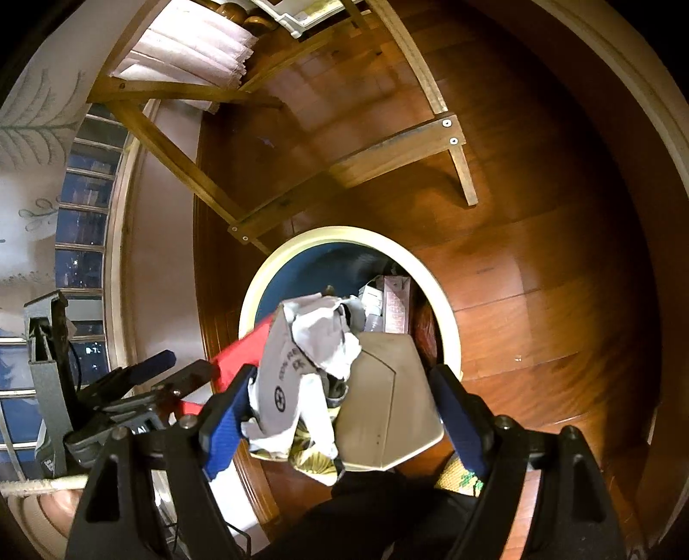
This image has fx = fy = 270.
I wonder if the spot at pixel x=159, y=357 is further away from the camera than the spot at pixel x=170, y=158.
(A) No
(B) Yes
A
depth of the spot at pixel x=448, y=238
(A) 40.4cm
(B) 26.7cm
A
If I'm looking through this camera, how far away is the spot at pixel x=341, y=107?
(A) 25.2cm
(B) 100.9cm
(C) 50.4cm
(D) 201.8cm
C
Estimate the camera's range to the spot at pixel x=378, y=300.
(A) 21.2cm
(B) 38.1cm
B
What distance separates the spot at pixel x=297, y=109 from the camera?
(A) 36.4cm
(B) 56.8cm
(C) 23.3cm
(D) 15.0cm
B
